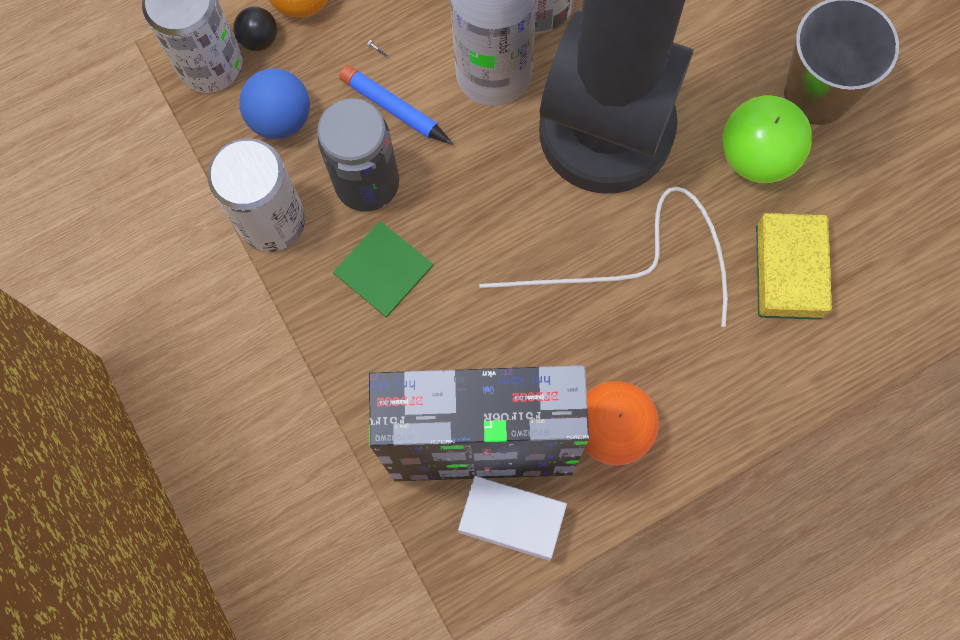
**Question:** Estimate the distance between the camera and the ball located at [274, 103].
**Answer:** 1.065 m

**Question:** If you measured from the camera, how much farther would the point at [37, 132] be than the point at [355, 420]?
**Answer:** 0.917 m

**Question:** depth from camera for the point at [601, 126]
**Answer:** 1.000 m

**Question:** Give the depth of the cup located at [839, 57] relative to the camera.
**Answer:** 1.110 m

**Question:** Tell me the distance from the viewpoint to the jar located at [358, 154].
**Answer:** 0.983 m

